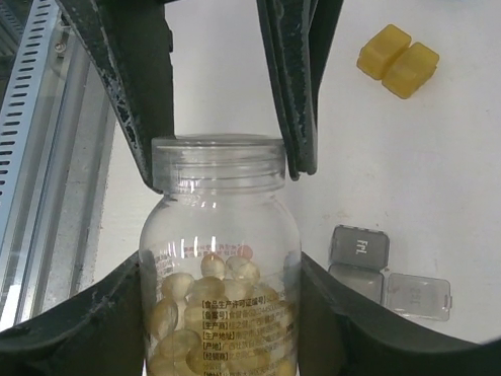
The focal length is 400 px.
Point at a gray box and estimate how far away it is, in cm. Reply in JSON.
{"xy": [360, 256], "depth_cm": 27.8}
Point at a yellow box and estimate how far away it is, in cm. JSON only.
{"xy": [401, 61], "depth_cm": 33.4}
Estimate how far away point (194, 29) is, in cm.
40.1
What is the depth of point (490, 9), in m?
0.368
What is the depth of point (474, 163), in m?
0.316
